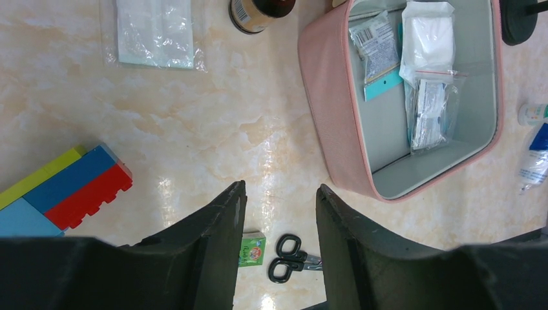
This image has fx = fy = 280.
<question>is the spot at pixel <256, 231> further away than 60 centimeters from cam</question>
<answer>No</answer>
